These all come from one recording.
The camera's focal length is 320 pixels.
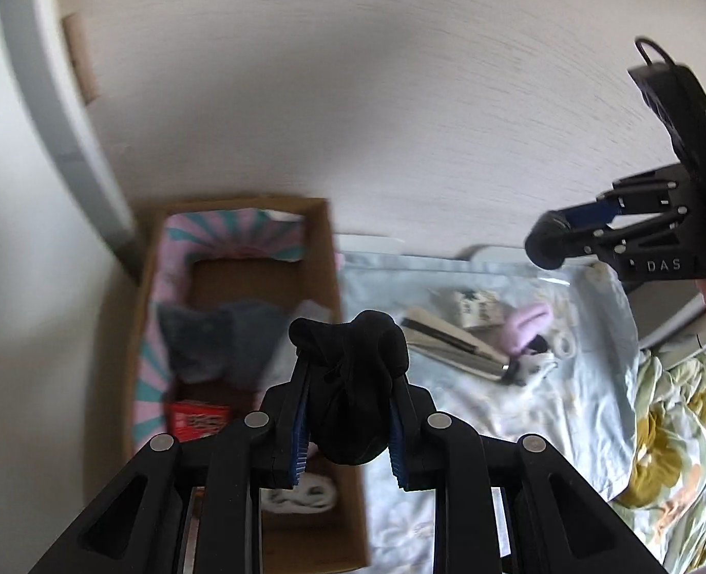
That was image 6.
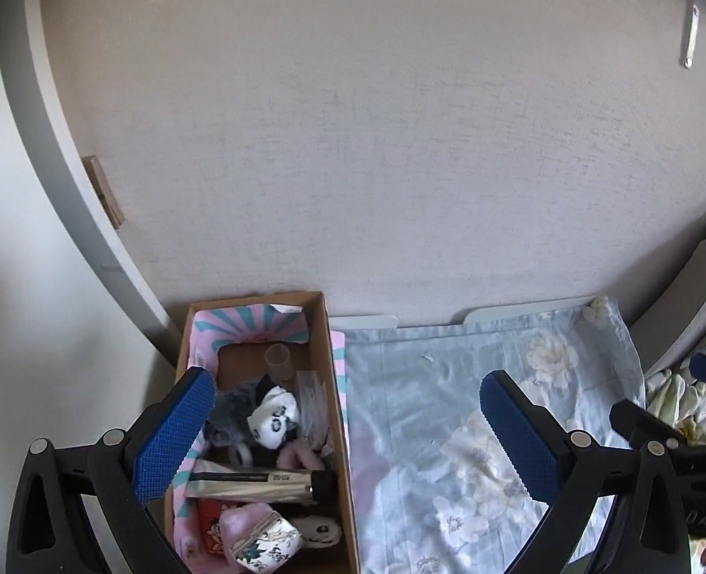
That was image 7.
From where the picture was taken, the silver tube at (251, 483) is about 0.254 meters away.
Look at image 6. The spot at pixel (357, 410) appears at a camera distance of 0.092 meters.
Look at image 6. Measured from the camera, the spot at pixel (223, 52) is 0.175 meters away.
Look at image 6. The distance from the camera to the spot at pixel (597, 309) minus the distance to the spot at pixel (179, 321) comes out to 0.145 meters.
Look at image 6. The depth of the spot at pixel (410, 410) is 0.083 meters.
